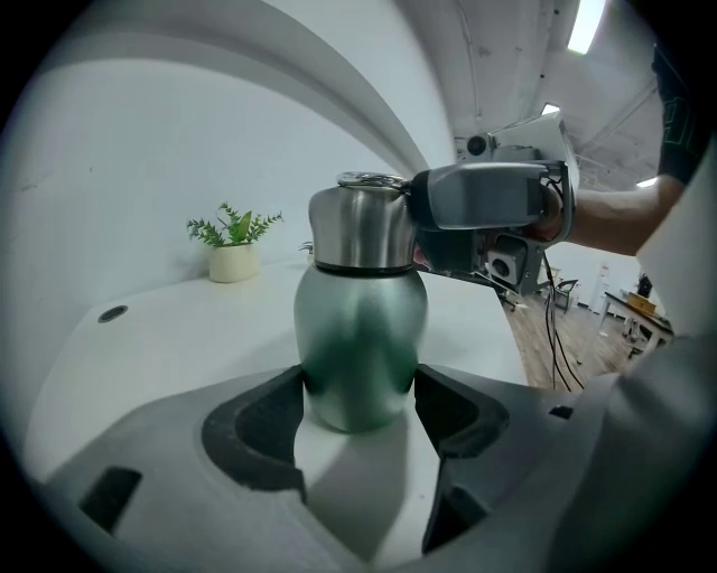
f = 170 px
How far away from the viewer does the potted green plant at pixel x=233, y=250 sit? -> 31.3 cm or so.
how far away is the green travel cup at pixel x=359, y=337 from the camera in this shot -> It's about 6.0 cm away.
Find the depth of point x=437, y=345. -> The camera is 18.2 cm from point x=437, y=345.
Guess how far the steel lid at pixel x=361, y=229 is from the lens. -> Approximately 5.5 cm.
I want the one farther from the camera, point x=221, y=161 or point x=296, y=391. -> Point x=221, y=161, it's more distant.
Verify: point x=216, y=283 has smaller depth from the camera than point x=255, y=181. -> yes
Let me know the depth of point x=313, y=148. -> Approximately 51.4 cm.
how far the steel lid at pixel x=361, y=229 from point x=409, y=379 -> Best guess: 7.6 cm.
